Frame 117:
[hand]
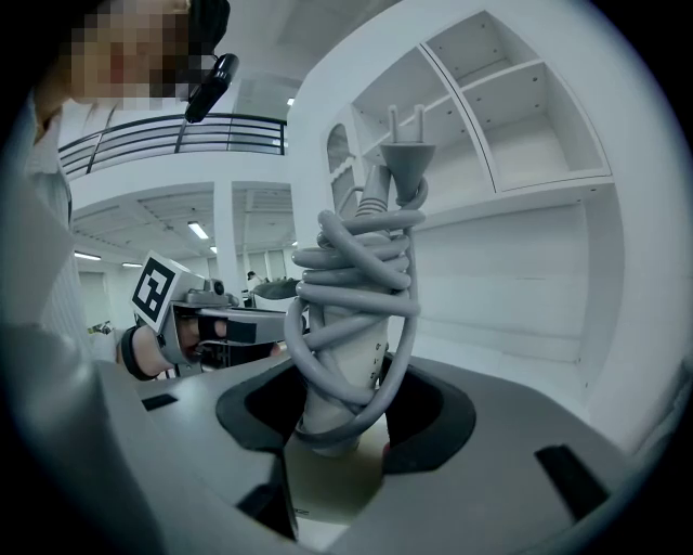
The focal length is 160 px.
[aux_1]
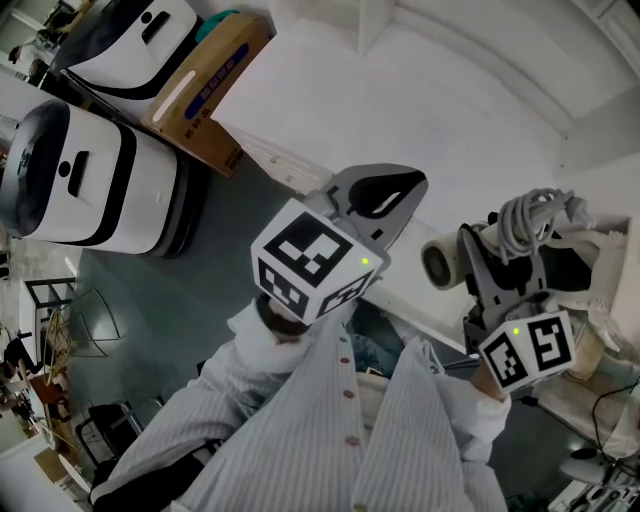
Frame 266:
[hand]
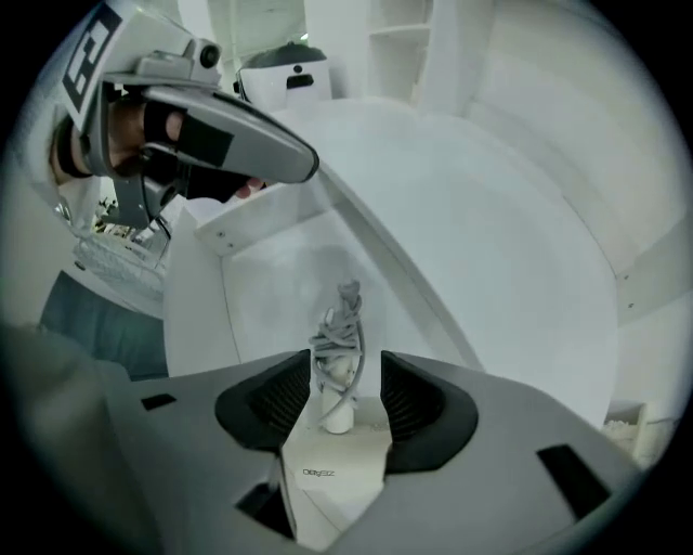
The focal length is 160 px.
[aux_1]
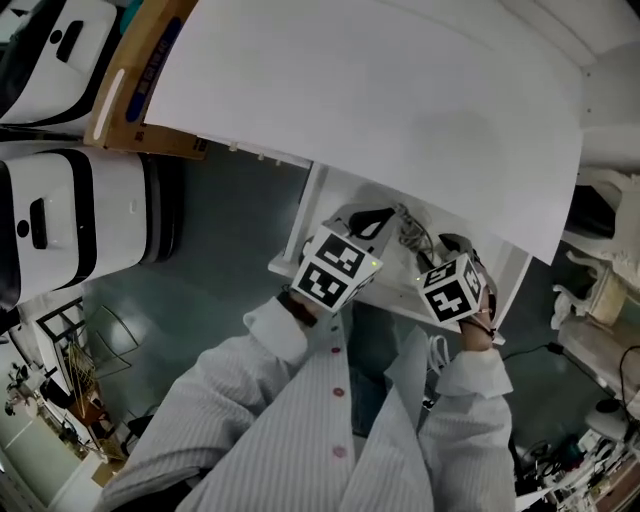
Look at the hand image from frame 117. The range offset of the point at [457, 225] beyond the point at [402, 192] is 18.5 inches.
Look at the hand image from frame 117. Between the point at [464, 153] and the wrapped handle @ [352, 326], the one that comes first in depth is the wrapped handle @ [352, 326].
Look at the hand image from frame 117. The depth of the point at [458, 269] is 23.0 inches.
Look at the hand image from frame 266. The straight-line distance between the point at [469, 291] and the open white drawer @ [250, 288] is 10.9 inches.
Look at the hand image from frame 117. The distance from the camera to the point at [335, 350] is 2.9 inches.
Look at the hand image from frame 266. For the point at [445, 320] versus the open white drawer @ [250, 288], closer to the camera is the point at [445, 320].
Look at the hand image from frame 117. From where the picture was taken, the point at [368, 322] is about 2.7 inches away.
